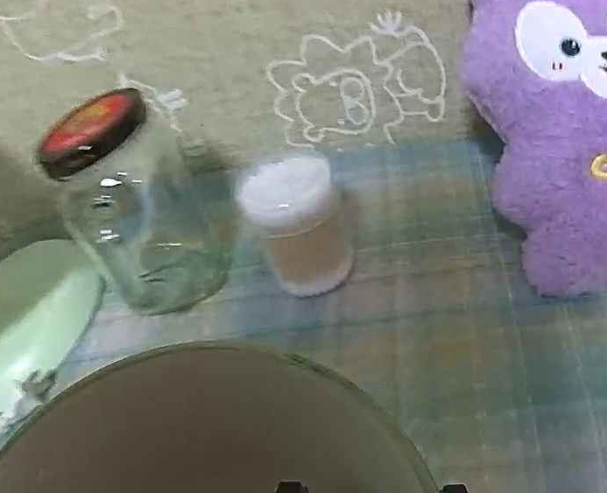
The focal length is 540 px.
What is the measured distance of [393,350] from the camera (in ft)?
0.946

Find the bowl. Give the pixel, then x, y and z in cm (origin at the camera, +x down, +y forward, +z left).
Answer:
(198, 448), at (5.4, 13.7, 3.0)

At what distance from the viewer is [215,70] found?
0.379 meters

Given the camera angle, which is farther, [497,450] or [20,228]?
[20,228]

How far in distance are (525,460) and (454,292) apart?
11.1 cm

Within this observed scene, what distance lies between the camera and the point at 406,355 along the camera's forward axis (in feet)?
0.932

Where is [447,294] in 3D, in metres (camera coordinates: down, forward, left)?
(0.027, 0.306, -0.083)

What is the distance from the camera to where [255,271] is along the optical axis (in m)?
0.366

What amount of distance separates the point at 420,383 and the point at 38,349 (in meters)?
0.269

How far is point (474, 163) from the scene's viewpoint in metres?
0.373

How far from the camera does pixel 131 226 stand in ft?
0.963

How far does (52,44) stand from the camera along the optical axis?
363mm

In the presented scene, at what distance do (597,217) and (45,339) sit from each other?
0.366m

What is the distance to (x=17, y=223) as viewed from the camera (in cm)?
49.3

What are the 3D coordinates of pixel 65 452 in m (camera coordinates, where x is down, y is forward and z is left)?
(0.052, 0.130, 0.067)

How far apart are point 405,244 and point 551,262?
0.325 ft

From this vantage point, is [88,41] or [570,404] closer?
[570,404]
